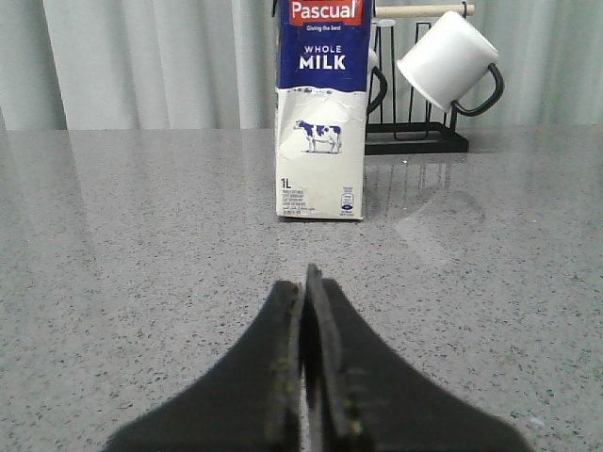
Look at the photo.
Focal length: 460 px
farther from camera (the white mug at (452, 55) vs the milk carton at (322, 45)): white mug
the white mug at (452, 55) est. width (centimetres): 11
